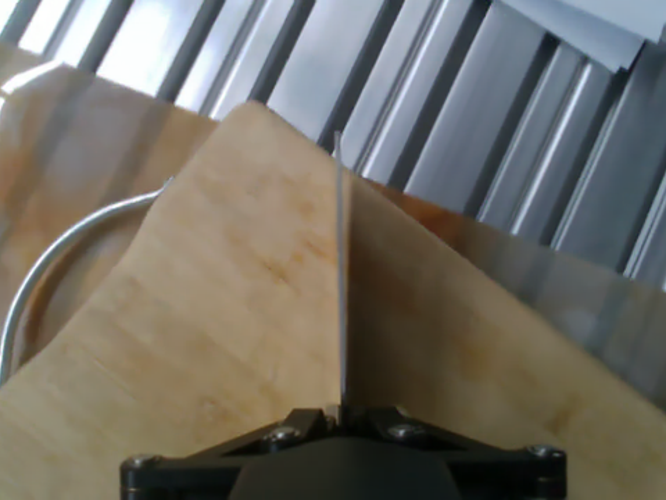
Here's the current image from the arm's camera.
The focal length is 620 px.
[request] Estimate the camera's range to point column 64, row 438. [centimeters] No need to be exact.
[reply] 28
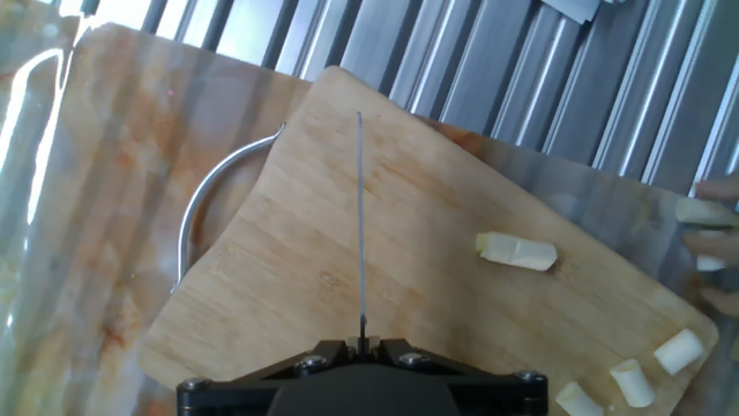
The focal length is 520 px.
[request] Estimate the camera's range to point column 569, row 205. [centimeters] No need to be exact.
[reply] 38
